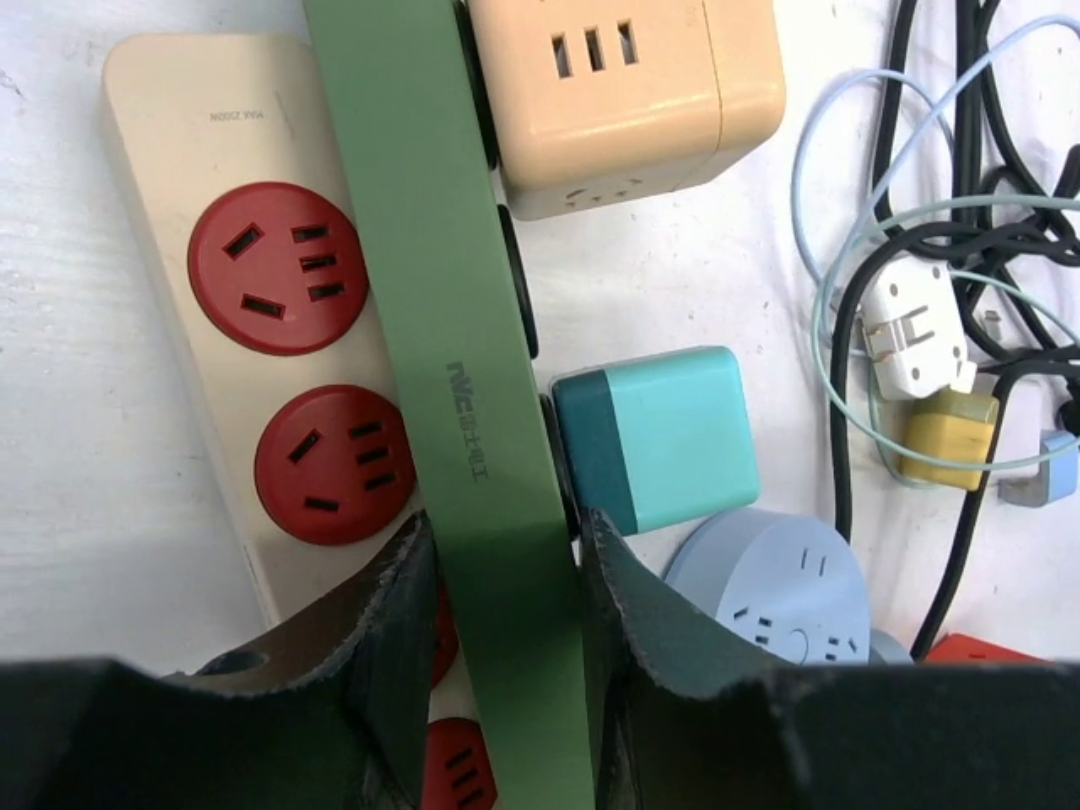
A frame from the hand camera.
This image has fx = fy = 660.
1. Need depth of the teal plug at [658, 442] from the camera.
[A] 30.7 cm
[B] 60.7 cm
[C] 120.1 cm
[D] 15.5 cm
D
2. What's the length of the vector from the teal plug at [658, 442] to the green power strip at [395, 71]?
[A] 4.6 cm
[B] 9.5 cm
B
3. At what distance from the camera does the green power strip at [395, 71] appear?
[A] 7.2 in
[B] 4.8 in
B
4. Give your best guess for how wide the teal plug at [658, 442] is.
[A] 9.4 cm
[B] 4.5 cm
B
